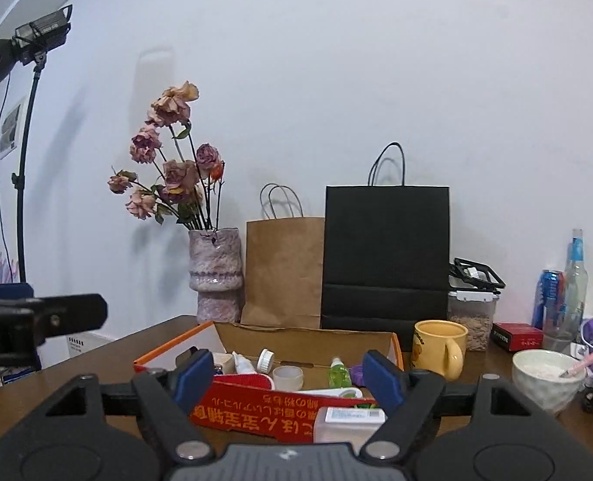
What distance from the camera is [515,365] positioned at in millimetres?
333

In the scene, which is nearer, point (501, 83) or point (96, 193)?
point (501, 83)

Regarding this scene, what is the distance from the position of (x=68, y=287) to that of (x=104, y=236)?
1.213 ft

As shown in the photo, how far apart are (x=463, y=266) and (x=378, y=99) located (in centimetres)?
42.7

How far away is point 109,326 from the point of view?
1036 millimetres

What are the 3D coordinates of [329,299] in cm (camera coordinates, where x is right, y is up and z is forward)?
(6.7, -11.8, 64.4)

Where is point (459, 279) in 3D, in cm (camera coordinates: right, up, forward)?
(32.1, -6.9, 57.8)

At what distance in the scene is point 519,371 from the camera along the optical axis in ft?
1.043

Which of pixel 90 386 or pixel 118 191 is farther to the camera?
pixel 118 191

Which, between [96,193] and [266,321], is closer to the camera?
[266,321]

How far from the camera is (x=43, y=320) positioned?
0.105 meters

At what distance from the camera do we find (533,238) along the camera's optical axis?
23.46 inches

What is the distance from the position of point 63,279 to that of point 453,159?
148.2cm

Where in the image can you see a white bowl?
(547, 376)

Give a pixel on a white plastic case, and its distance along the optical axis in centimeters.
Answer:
[347,422], 25.5 centimeters

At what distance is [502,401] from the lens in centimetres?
6.8

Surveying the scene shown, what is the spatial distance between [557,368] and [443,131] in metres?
0.545

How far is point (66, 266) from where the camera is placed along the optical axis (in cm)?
112.1

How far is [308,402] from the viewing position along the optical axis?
0.295 meters
